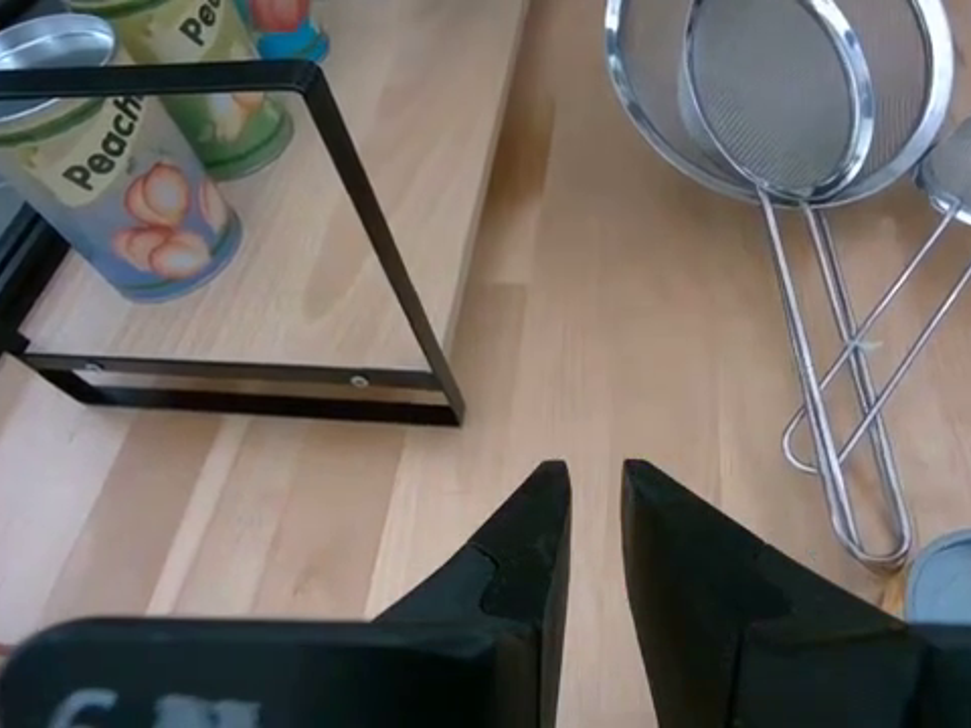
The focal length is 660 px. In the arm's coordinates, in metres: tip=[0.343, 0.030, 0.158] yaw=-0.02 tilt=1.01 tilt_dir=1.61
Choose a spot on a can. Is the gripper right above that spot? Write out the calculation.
Can: pixel (94, 158)
Going straight down, the gripper lands at: (600, 695)
Gap right in the image ≈ -0.179 m
Gap up in the image ≈ 0.162 m
Image right, in the arm's axes = (cos(yaw), sin(yaw)) = (cos(-0.02), sin(-0.02)) = (1.000, -0.020)
Image up, in the arm's axes = (-sin(yaw), cos(yaw)) = (0.020, 1.000)
Move = gap right * image right + gap up * image up = -0.179 * (1.000, -0.020) + 0.162 * (0.020, 1.000) = (-0.176, 0.166) m
New position = tip + move = (0.343, 0.030) + (-0.176, 0.166) = (0.167, 0.196) m
Distance to move = sqrt((-0.176)^2 + 0.166^2) = 0.242 m
Lined up (within 0.02 m)? 0.242 >= 0.02, so no
